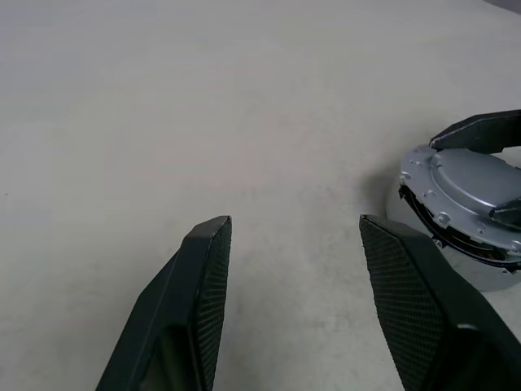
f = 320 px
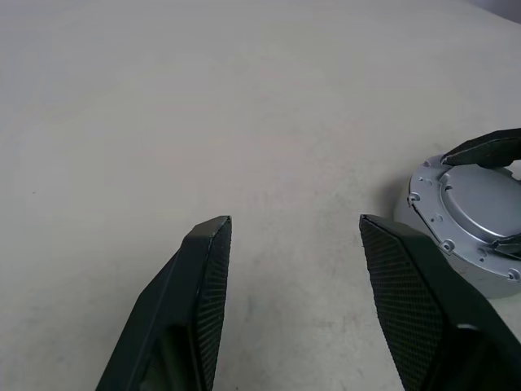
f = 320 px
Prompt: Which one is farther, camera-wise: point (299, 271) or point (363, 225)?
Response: point (299, 271)

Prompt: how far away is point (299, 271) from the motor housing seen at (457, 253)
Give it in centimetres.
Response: 8.3

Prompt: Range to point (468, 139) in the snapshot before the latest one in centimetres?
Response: 19.6

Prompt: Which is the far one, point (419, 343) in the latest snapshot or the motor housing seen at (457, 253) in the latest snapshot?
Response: motor housing seen at (457, 253) in the latest snapshot

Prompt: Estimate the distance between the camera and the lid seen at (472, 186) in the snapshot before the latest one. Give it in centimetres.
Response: 17.1

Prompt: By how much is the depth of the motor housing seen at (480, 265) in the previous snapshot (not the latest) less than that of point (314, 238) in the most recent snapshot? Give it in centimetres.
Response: 3.7

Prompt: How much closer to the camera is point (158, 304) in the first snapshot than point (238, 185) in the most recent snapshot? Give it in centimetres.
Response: 15.9

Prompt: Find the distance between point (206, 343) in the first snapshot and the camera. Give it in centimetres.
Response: 6.7

